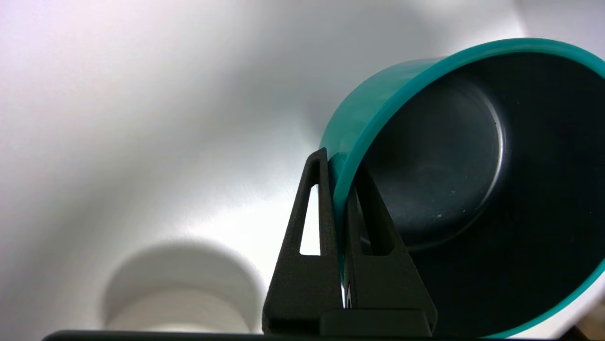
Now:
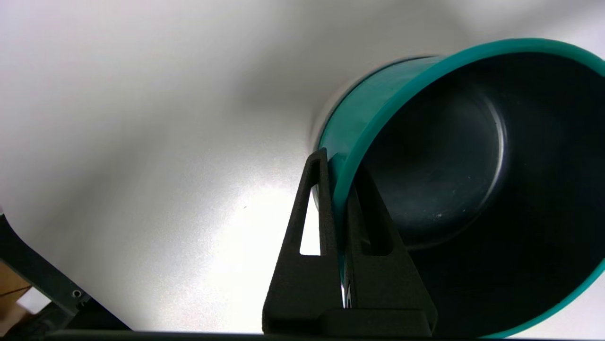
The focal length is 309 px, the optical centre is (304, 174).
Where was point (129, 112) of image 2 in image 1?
out of view
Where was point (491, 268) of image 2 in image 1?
moved
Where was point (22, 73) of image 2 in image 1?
out of view
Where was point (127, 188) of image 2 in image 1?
out of view
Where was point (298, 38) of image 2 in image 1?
[105, 247]
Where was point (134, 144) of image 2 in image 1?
out of view
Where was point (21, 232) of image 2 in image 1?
out of view
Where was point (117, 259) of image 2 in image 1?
out of view
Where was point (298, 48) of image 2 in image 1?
[106, 254]
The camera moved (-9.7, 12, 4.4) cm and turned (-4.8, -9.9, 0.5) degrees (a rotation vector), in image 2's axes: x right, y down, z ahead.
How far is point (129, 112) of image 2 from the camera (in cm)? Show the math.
Match in image 1: out of view, so can't triangulate
Estimated depth ~ 18.9 cm
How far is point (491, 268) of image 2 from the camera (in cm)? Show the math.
Match in image 1: it moved, so can't triangulate
Estimated depth ~ 12.5 cm
